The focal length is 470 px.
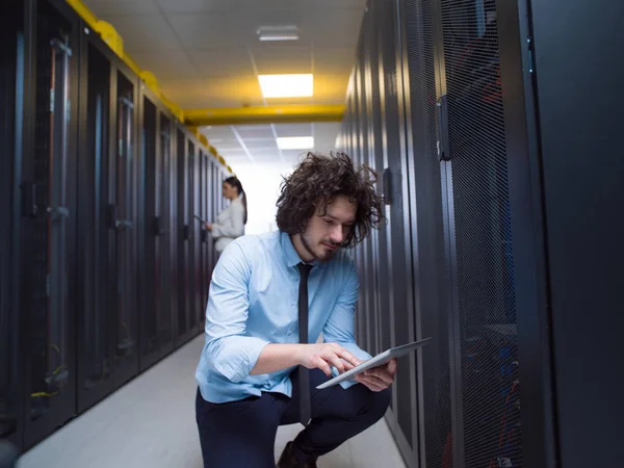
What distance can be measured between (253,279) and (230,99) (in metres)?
4.66

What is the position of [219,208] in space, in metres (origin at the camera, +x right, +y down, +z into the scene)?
(-1.17, -0.33, 5.98)

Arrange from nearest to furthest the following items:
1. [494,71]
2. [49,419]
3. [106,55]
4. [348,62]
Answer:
[494,71] < [49,419] < [106,55] < [348,62]

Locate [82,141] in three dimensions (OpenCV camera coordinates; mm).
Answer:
(-1139, -457, 2326)

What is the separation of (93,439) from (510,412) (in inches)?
71.4

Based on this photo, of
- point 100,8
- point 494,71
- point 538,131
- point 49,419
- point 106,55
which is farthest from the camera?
point 100,8

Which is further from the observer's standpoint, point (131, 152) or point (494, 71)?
point (131, 152)

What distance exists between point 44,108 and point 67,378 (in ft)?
4.05

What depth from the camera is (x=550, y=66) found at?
675mm

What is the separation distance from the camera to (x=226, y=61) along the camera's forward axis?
4469 millimetres

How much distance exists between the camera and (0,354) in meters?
1.76

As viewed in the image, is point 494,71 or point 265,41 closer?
point 494,71

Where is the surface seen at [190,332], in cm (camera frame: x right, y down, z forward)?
(-119, 96, 459)

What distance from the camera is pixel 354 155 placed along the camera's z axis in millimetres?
3166

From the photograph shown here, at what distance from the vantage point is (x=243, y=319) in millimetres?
1204

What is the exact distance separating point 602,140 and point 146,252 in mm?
3113

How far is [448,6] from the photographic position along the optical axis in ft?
3.34

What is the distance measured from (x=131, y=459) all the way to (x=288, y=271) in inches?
41.1

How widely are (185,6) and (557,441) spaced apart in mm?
3669

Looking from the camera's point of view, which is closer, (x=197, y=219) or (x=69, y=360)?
(x=69, y=360)

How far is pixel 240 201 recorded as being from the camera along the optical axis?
4.78 m

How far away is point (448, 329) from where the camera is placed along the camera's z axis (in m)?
1.10

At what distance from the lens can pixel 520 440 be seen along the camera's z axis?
2.41 ft
